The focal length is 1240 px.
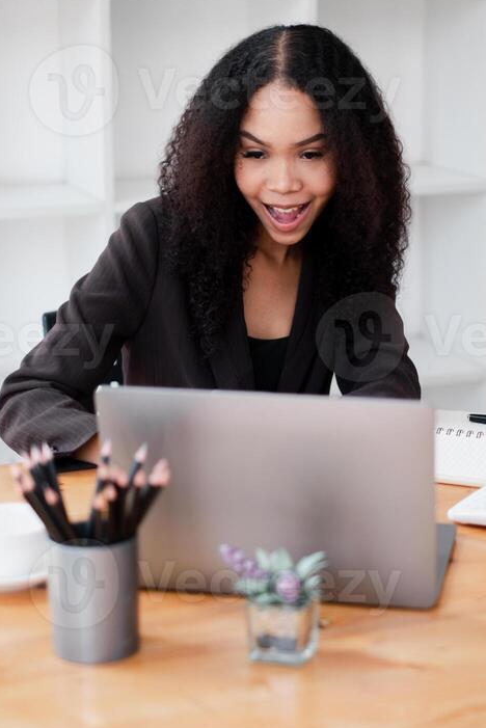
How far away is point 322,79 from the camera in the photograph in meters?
1.93

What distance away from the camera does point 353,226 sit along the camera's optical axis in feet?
6.97

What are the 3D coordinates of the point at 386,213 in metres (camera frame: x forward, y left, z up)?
(2.17, -0.25, 0.27)

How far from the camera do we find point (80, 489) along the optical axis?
1.69 m

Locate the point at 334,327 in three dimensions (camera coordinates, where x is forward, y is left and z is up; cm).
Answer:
(215, -16, 6)

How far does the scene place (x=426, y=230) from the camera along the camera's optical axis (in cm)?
353

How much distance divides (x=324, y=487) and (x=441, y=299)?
89.7 inches

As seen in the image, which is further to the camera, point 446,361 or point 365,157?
point 446,361

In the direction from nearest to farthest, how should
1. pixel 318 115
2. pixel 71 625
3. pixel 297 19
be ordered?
1. pixel 71 625
2. pixel 318 115
3. pixel 297 19

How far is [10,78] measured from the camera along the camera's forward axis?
311cm

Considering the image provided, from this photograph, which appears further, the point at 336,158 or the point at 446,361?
the point at 446,361

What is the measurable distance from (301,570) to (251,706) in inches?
5.3

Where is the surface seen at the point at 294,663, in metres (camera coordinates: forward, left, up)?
(1.22, -0.05, -0.30)

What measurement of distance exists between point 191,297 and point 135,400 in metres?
0.80

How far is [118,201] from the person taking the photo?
116 inches

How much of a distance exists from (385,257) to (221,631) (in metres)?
1.05

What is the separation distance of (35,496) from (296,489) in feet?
0.89

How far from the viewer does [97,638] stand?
1.23 m

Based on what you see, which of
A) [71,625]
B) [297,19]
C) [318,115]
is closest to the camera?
[71,625]

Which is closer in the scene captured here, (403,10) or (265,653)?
(265,653)

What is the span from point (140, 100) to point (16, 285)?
0.58m

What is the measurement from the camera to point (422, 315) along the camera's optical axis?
3.58 metres

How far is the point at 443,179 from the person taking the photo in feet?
10.7
